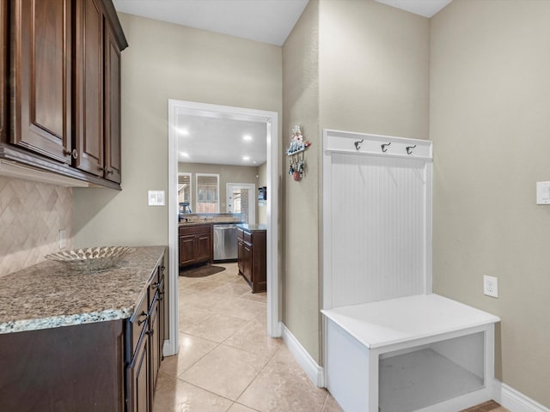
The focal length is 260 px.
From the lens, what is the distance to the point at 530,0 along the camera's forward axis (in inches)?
58.2

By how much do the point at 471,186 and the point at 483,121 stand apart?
437 millimetres

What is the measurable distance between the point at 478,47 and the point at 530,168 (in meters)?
0.91

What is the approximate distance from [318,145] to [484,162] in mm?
1101

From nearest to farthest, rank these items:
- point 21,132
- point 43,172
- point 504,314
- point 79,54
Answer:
point 21,132 → point 43,172 → point 79,54 → point 504,314

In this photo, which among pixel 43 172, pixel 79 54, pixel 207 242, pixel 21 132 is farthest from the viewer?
pixel 207 242

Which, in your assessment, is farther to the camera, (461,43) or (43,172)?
(461,43)

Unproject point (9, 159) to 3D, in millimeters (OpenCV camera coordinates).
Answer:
(-811, -143, 792)

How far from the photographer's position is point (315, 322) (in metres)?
1.83

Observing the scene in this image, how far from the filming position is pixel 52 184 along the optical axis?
1.70 meters

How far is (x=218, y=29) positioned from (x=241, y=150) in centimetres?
378

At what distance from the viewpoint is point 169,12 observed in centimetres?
206

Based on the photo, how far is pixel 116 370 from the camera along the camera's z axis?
88 cm

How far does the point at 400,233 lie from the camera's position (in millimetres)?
2023

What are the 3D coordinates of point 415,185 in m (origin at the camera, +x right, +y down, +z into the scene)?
(1.12, -0.16, 2.06)

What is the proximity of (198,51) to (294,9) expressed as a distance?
870mm

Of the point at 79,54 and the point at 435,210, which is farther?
the point at 435,210

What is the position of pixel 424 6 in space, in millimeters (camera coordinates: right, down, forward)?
(1150, -1541, 1996)

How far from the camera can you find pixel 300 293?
6.82 ft

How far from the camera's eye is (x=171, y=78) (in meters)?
2.17

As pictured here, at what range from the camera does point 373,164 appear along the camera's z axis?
193 centimetres

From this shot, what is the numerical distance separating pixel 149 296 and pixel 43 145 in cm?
82

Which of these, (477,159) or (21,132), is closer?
(21,132)
